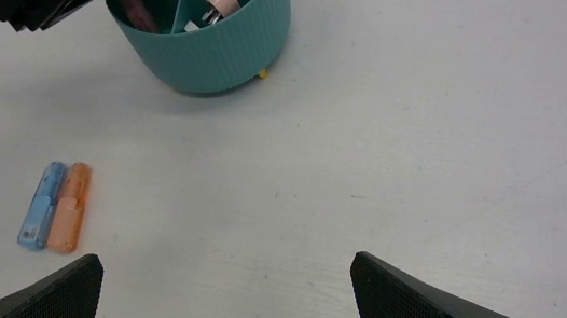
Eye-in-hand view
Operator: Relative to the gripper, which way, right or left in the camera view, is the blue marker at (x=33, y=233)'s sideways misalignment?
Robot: left
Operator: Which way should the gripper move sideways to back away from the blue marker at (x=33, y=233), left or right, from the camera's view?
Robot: right
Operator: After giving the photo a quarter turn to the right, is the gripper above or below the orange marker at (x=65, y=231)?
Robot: below
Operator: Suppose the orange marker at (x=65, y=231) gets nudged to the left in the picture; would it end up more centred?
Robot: no
